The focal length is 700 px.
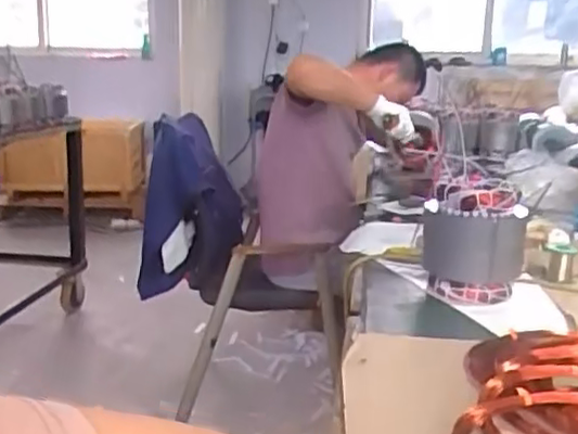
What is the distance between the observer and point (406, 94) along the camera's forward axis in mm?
2392

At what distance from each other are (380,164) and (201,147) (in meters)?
0.748

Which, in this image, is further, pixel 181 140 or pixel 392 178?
pixel 392 178

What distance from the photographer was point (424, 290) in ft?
3.961

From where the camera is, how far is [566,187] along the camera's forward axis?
6.316 feet

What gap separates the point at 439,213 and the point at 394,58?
1208 mm

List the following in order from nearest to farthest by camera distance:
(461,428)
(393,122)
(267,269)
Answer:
(461,428) → (393,122) → (267,269)

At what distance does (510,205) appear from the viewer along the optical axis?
45.25 inches

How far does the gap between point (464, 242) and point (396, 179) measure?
4.101 ft

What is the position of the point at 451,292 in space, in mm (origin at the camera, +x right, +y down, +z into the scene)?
(269, 125, 1167)

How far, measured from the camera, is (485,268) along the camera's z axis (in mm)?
1244

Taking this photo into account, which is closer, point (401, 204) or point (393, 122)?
point (401, 204)

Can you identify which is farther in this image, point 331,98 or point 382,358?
point 331,98

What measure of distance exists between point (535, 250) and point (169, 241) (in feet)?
3.528

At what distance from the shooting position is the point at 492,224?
3.795ft

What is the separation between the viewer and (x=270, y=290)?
2.368 metres

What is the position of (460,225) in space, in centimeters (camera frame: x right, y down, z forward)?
(28.9, 1.4, 118.8)

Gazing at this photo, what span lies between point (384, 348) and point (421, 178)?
1.408 meters

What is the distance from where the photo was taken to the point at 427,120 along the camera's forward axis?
2240mm

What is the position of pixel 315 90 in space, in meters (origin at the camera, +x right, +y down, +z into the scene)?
(0.073, -0.353, 1.959)

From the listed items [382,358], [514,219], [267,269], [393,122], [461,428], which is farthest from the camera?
[267,269]

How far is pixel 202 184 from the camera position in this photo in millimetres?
2214

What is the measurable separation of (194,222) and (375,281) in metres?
1.145
